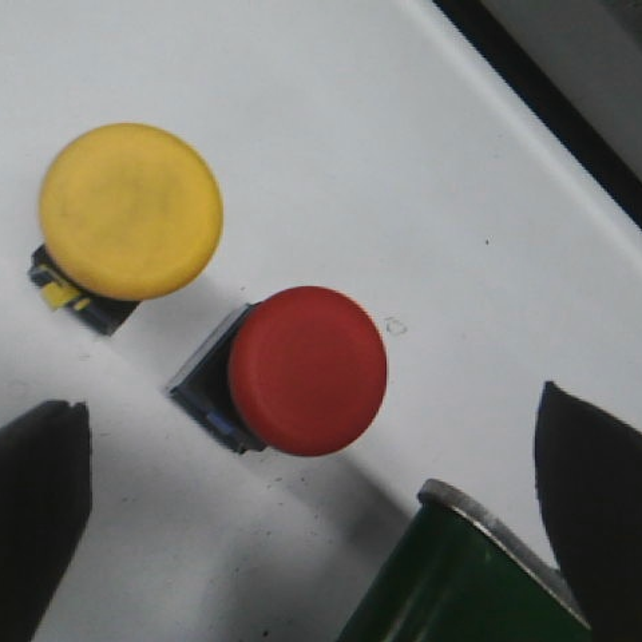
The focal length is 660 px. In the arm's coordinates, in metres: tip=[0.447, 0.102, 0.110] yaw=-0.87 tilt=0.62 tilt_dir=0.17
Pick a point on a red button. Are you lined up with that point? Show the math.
Red button: at (306, 367)
Going straight down, the gripper lands at: (194, 443)
Error right in the picture ≈ 0.009 m
Error up in the picture ≈ 0.021 m
Picture right, in the arm's axes = (cos(yaw), sin(yaw)) = (cos(-0.87), sin(-0.87)) = (0.645, -0.764)
Picture up, in the arm's axes = (-sin(yaw), cos(yaw)) = (0.764, 0.645)
Move = error right × picture right + error up × picture up = 0.009 × (0.645, -0.764) + 0.021 × (0.764, 0.645) = (0.022, 0.007) m
Goal = tip + move = (0.447, 0.102) + (0.022, 0.007) = (0.469, 0.109) m
Distance to move = √(0.022² + 0.007²) = 0.023 m
Lined up (within 0.02 m)? 0.023 ≥ 0.02, so no
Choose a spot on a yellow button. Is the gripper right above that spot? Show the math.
Yellow button: at (131, 201)
Going straight down, the gripper lands at: (194, 443)
Error right in the picture ≈ -0.032 m
Error up in the picture ≈ 0.055 m
Picture right, in the arm's axes = (cos(yaw), sin(yaw)) = (cos(-0.87), sin(-0.87)) = (0.645, -0.764)
Picture up, in the arm's axes = (-sin(yaw), cos(yaw)) = (0.764, 0.645)
Move = error right × picture right + error up × picture up = -0.032 × (0.645, -0.764) + 0.055 × (0.764, 0.645) = (0.021, 0.060) m
Goal = tip + move = (0.447, 0.102) + (0.021, 0.060) = (0.468, 0.162) m
Distance to move = √(0.021² + 0.060²) = 0.064 m
Lined up (within 0.02 m)? 0.064 ≥ 0.02, so no
